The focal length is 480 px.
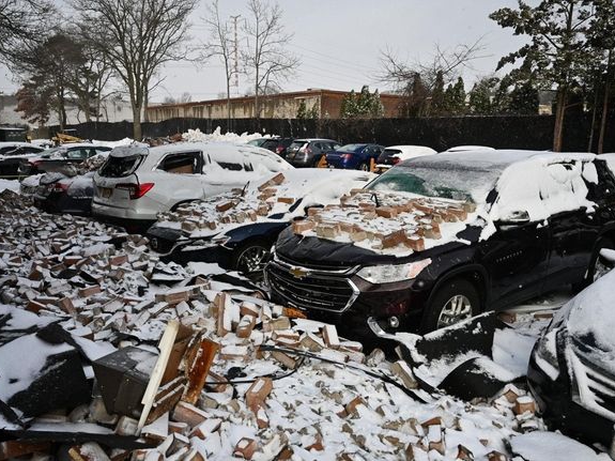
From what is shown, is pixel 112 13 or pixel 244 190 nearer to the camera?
pixel 244 190

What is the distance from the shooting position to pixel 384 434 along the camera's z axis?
117 inches

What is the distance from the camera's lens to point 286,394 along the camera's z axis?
3.32 meters

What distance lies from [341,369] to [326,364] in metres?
0.12

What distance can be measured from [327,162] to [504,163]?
15.0m

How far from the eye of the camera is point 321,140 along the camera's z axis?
838 inches

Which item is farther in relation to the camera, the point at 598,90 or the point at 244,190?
the point at 598,90

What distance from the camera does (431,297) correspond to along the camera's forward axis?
12.7 feet

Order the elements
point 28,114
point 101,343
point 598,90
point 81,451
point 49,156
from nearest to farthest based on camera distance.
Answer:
point 81,451, point 101,343, point 49,156, point 598,90, point 28,114

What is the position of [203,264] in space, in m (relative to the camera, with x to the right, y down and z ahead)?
(-1.23, 0.41, 5.70)

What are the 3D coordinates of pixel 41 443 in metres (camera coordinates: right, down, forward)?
(-1.37, 1.10, 2.48)

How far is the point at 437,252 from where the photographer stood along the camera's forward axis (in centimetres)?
401

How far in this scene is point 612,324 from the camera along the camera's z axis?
9.64 feet

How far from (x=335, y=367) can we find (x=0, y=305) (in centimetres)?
281

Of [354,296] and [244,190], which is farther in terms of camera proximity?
[244,190]

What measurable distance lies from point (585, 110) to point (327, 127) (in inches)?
614

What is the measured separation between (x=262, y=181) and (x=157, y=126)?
140 feet

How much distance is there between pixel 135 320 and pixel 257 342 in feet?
3.77

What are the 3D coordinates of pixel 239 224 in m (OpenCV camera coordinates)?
(-0.85, -0.08, 5.96)

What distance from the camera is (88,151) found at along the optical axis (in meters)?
16.3

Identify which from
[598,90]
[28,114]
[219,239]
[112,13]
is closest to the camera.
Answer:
[219,239]

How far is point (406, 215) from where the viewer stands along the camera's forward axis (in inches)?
181

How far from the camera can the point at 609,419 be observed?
2.59m
